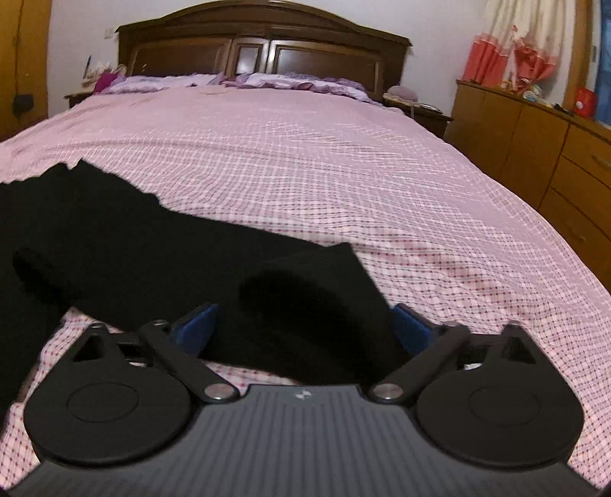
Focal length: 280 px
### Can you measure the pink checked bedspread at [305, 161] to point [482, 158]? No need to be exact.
roughly 164 cm

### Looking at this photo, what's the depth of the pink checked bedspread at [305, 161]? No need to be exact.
roughly 41 cm

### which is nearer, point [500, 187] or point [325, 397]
point [325, 397]

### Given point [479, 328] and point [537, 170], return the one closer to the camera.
point [479, 328]

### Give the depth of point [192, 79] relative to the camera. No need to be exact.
roughly 134 cm

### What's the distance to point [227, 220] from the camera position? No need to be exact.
roughly 24 cm

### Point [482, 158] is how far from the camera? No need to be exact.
roughly 152 cm

